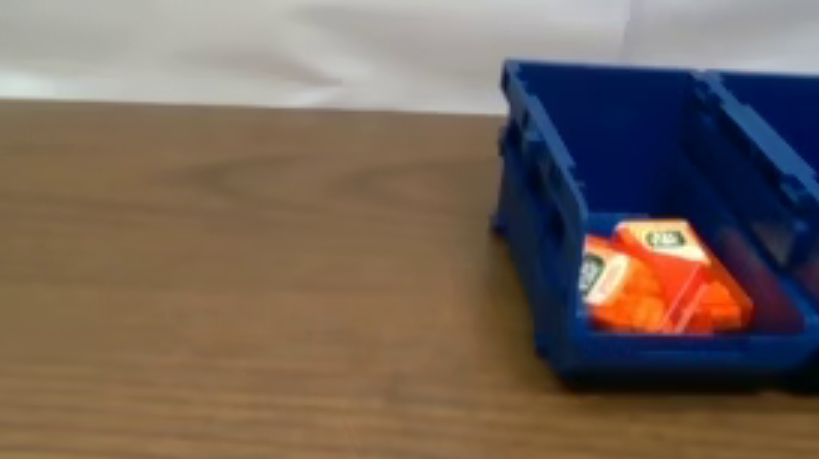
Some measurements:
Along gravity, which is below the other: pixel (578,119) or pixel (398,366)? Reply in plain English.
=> Pixel (398,366) is lower.
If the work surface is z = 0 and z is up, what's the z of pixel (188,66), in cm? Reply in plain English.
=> It's 2.5 centimetres up.
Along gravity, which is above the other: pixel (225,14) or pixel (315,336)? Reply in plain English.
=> It's pixel (225,14).
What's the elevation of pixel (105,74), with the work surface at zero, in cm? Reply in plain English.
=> Its height is 1.9 centimetres.
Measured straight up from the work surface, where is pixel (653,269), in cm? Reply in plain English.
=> It's 3.8 centimetres up.
